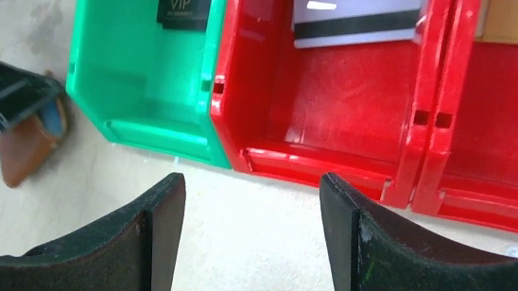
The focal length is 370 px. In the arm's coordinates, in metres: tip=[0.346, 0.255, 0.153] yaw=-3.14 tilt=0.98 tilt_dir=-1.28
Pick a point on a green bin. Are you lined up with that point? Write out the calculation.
Green bin: at (140, 77)
Going straight down, the gripper lands at: (311, 169)
Error right in the image ≈ -0.158 m
Error up in the image ≈ 0.076 m
Image right, in the arm's axes = (cos(yaw), sin(yaw)) = (cos(-3.14), sin(-3.14)) = (-1.000, -0.002)
Image up, in the arm's axes = (-sin(yaw), cos(yaw)) = (0.002, -1.000)
Move = error right * image right + error up * image up = -0.158 * (-1.000, -0.002) + 0.076 * (0.002, -1.000) = (0.158, -0.076) m
New position = tip + move = (0.346, 0.255) + (0.158, -0.076) = (0.504, 0.179) m
Length of the move = sqrt(0.158^2 + (-0.076)^2) = 0.175 m
Lined up (within 0.02 m)? 0.175 >= 0.02, so no
